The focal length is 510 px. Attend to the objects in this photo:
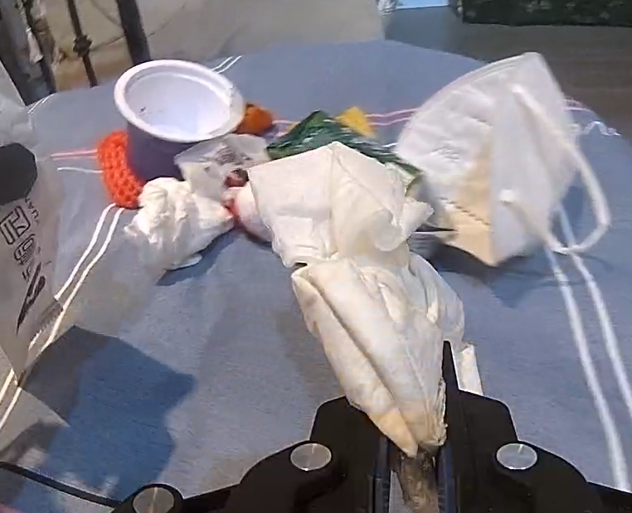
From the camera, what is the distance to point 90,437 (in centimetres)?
22.4

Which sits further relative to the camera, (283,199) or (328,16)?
(328,16)

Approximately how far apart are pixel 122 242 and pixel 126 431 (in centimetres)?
16.7

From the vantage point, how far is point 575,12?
1.865 m

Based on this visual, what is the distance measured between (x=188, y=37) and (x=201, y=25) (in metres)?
0.053

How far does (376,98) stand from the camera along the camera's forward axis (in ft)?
1.447

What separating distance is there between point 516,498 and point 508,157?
0.594 feet

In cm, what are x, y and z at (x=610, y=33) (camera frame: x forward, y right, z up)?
(179.4, 123.7, 97.7)

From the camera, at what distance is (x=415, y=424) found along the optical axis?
0.307 feet

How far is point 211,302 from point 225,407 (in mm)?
76

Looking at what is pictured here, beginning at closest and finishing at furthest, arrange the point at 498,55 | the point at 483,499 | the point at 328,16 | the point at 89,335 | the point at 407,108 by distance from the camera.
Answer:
the point at 483,499 → the point at 89,335 → the point at 407,108 → the point at 328,16 → the point at 498,55

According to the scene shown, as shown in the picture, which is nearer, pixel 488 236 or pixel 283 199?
pixel 283 199

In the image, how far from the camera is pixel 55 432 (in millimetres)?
229

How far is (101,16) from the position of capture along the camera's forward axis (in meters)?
1.491

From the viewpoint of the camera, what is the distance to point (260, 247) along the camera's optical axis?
32.0 cm

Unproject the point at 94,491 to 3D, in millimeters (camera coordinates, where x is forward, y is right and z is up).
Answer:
(199, -104, -105)

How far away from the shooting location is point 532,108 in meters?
0.216

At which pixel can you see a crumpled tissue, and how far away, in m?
[377,295], 0.105 m
